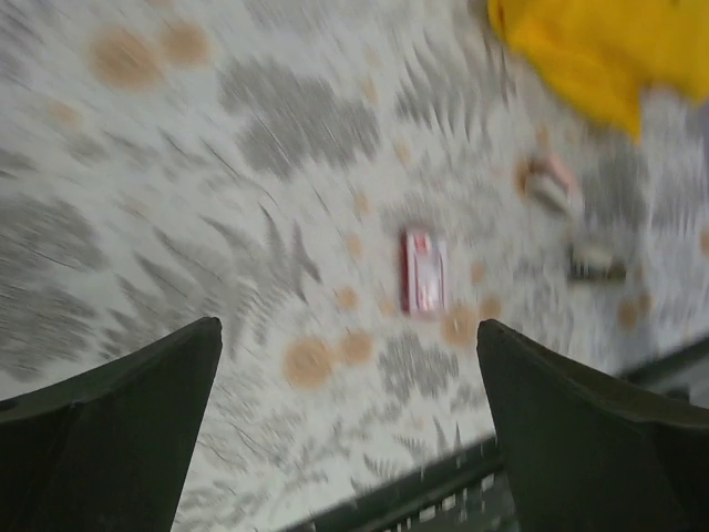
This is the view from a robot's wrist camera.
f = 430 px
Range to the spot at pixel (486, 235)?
40.7 cm
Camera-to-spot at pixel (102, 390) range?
8.4 cm
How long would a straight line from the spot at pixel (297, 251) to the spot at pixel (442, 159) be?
16.2 cm
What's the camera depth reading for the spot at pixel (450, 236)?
38.8 cm
